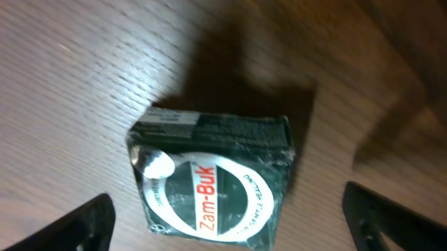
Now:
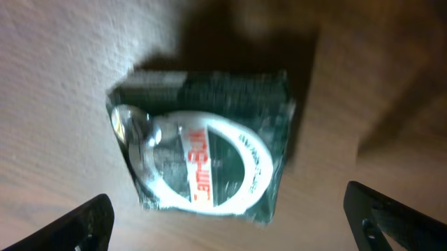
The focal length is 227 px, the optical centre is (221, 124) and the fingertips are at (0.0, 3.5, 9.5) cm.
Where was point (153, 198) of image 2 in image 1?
[161, 225]
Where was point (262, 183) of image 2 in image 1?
[263, 216]
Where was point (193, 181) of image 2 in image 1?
[200, 211]
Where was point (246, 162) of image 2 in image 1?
[249, 197]
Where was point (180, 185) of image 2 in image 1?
[187, 214]
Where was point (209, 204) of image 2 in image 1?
[213, 233]
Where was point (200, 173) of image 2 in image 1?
[207, 205]
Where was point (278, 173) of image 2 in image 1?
[278, 208]
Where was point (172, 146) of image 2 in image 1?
[183, 180]
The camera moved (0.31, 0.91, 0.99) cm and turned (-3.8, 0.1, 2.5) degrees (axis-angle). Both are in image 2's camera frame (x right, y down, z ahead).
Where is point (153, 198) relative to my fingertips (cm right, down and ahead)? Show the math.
Same point in image 1: (161, 225)
Lens distortion: small
Corrected for the turn = (161, 225) rotated by (3.8, -0.1, -2.5) degrees = (166, 210)
Shift in x = 166 - 153 = 13 px
Pixels from centre = 166 - 221 = -55 px
Depth = (focal length * move right - pixels from centre * move ahead) / shift = (227 * 0.31 - (-55) * 0.99) / 13 = (70.37 - (-54.45)) / 13 = 124.82 / 13 = 9.6 cm
Right of the camera = (x - centre x) * depth / focal length = (153 - 221) * 9.6 / 227 = -2.9 cm
Down from the camera = (y - centre y) * depth / focal length = (198 - 124) * 9.6 / 227 = 3.1 cm
Offset = (right, down, depth) - fingertips = (-2.9, 3.1, 9.6) - (0.0, 3.5, 9.5) = (-2.9, -0.4, 0.1) cm
Between the fingers? maybe
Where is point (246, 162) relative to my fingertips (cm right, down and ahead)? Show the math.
Same point in image 1: (249, 197)
Lens distortion: small
Corrected for the turn = (249, 197) rotated by (3.8, -0.1, -2.5) degrees = (251, 179)
Shift in y = 179 - 162 = 17 px
Pixels from centre = 179 - 124 = 55 px
Depth = (focal length * move down - pixels from centre * move ahead) / shift = (227 * 0.91 - 55 * 0.99) / 17 = (206.57 - 54.45) / 17 = 152.12 / 17 = 8.9 cm
Right of the camera = (x - centre x) * depth / focal length = (246 - 221) * 8.9 / 227 = 1.0 cm
Down from the camera = (y - centre y) * depth / focal length = (162 - 124) * 8.9 / 227 = 1.5 cm
Offset = (right, down, depth) - fingertips = (1.0, 1.5, 8.9) - (0.0, 3.5, 9.5) = (1.0, -2.0, -0.6) cm
Between the fingers? no
